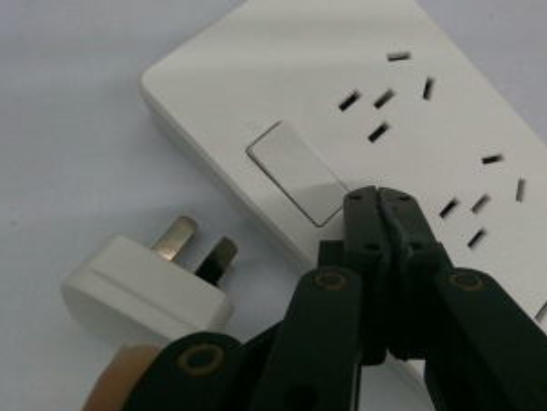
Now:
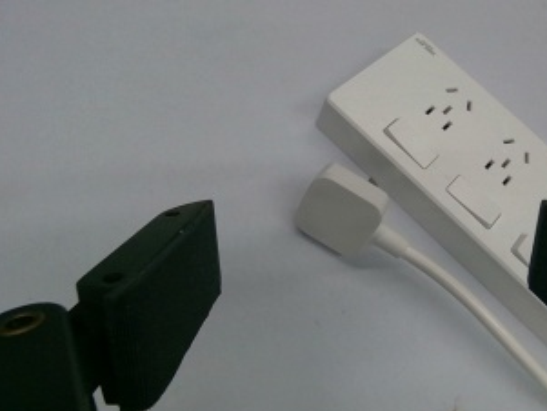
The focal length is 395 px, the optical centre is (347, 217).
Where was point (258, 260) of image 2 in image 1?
[17, 387]
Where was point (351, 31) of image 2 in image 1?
out of view
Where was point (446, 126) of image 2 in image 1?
[376, 133]
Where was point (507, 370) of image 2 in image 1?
out of view
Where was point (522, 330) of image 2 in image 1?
out of view
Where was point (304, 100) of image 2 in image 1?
[134, 70]
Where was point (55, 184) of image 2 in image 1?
out of view
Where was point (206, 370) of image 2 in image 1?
out of view
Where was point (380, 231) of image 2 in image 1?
hidden
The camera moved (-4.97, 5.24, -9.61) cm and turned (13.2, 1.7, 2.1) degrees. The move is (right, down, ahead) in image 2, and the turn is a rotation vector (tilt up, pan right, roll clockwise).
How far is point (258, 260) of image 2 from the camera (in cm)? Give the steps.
Match in image 1: (17, 387)
Lens distortion: small
Corrected for the turn = (17, 387) rotated by (-13.2, -1.7, -2.1) degrees = (-46, 532)
Disparity in x = -46 - 258 = -304 px
Pixels from centre = -46 - 347 = -393 px
Depth = (focal length · move right - pixels from centre · move ahead) / disparity = (395 · (-4.97) - (-393) · (-9.61)) / (-304) = (-1963.15 - 3776.73) / (-304) = -5739.88 / (-304) = 18.9 cm
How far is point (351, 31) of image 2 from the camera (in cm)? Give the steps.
Match in image 1: out of view, so can't triangulate
Depth ≈ 25.9 cm
